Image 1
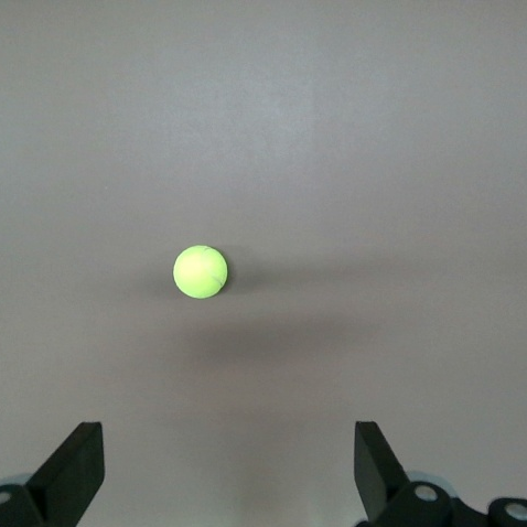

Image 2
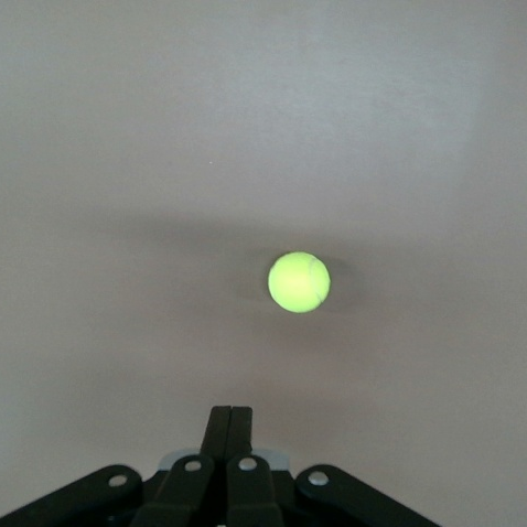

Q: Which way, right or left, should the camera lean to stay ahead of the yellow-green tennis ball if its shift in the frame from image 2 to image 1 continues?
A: Left.
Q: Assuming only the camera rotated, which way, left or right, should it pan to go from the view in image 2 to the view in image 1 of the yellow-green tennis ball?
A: Right.
